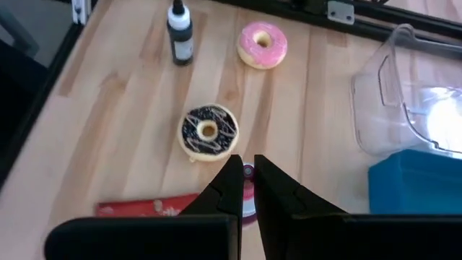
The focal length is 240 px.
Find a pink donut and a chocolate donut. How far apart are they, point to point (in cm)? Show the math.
Pink donut: pixel (262, 45), depth ~ 38.4 cm
Chocolate donut: pixel (209, 128), depth ~ 32.1 cm
Difference in the image plane ~ 15.8 cm
Depth difference = 38.4 - 32.1 = 6.3 cm
Distance = sqrt(difference in the image plane**2 + depth difference**2) = sqrt(15.8**2 + 6.3**2) = 17.0 cm
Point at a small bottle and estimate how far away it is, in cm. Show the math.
Position in the image: (178, 18)
Edges: (169, 33), (192, 32)
Size in the image = sqrt((192 - 169)**2 + (33 - 32)**2) = 23 px
True size ~ 3.0 cm
Distance from the camera = focal length * true size / size in the image = 240 * 3.0 / 23 = 31.3 cm
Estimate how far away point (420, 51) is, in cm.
44.6
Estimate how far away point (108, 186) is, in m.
0.30
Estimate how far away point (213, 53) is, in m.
0.39
